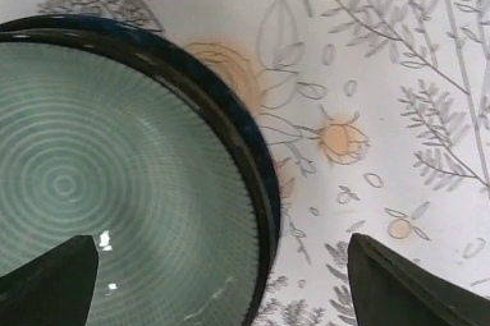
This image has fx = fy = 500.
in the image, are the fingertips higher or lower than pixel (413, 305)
higher
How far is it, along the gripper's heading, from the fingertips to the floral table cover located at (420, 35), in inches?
3.0
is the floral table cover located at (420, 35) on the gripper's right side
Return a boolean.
true
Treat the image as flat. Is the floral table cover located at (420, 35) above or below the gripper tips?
above
